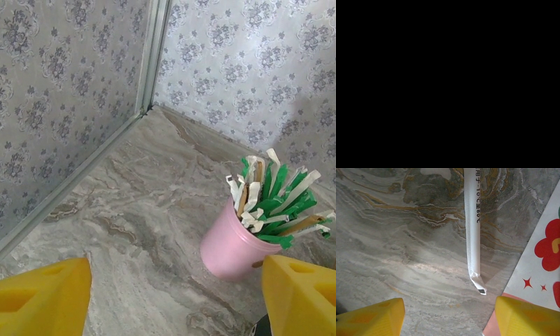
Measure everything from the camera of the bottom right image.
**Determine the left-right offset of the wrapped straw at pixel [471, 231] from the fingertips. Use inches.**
0.7 in right.

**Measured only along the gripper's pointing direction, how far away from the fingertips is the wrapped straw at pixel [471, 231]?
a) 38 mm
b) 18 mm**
a) 38 mm

